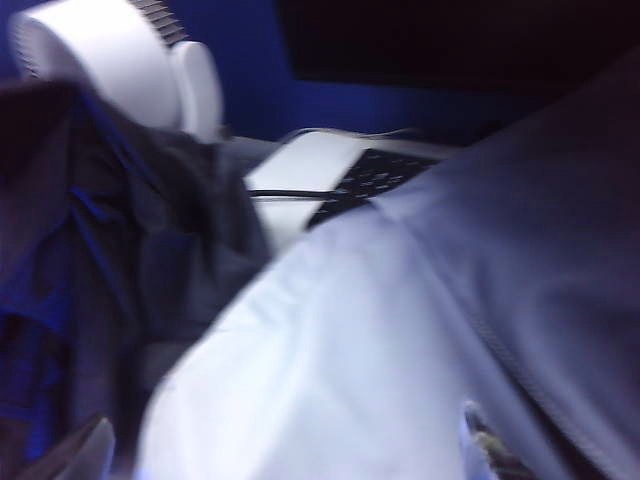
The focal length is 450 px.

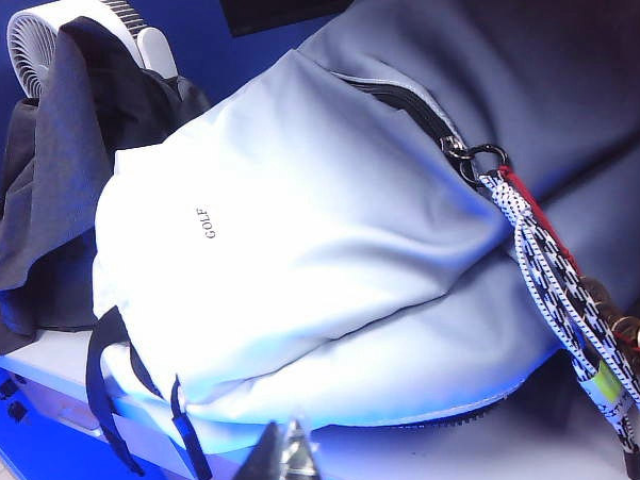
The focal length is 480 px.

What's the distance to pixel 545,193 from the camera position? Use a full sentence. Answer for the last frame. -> The distance from the camera to pixel 545,193 comes out to 9.1 in.
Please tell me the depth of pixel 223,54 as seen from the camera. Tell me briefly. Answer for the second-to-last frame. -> The distance from the camera to pixel 223,54 is 28.7 in.
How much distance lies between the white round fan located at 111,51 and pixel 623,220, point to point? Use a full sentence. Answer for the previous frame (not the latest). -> The Euclidean distance from the white round fan located at 111,51 to pixel 623,220 measures 21.4 in.
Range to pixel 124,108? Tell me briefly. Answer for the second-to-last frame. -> Pixel 124,108 appears at a camera distance of 20.9 in.
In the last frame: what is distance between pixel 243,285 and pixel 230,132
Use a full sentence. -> A string stretched from pixel 243,285 to pixel 230,132 would measure 5.9 in.
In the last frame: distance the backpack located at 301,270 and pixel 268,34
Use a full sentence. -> The estimated distance from pixel 268,34 to the backpack located at 301,270 is 25.2 in.
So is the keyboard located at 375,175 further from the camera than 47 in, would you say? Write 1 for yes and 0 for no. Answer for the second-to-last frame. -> 0
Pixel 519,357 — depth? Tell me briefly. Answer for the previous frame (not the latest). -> From the lens, pixel 519,357 is about 8.5 in away.
